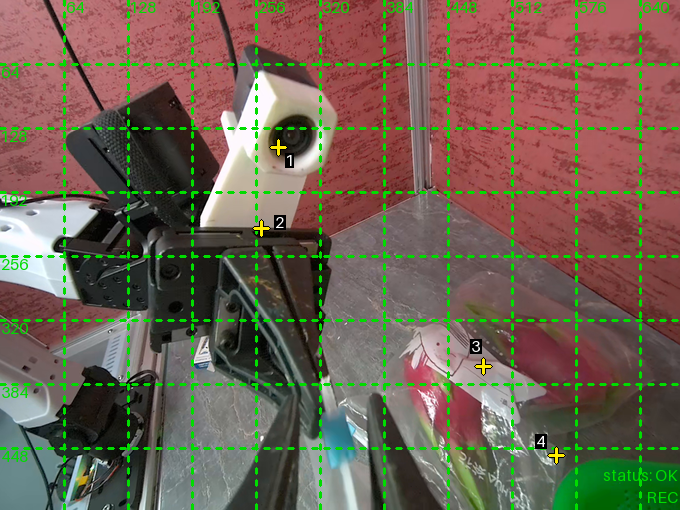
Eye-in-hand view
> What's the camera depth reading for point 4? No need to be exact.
30 cm.
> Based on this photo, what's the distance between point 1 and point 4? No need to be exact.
38 cm.
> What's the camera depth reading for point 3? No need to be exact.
33 cm.
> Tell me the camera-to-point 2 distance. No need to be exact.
16 cm.
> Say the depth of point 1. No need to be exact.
12 cm.
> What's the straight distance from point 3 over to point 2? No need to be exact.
30 cm.
